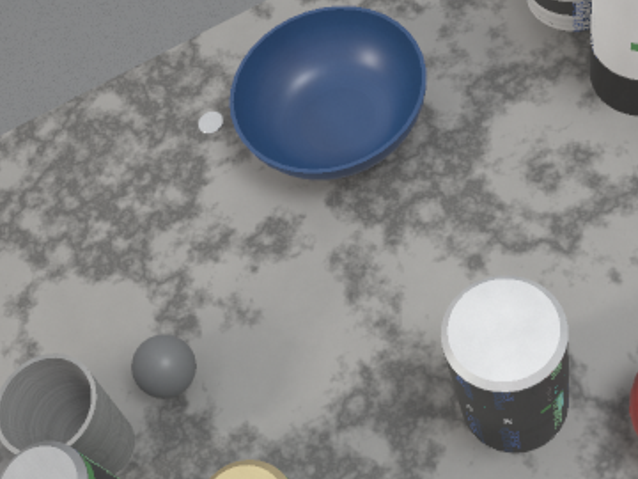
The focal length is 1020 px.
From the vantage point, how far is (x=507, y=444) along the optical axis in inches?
23.59

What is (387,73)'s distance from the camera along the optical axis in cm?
75.9

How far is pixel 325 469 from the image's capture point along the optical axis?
641 mm

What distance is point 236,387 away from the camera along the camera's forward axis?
680 mm

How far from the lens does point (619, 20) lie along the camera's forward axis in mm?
634

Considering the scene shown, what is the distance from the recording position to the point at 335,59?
775 millimetres

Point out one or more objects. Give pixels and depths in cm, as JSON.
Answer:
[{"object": "can", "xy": [509, 362], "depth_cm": 51.9}, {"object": "bowl", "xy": [328, 93], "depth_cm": 77.2}]

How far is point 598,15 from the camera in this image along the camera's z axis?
654mm

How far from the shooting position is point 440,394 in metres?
0.647
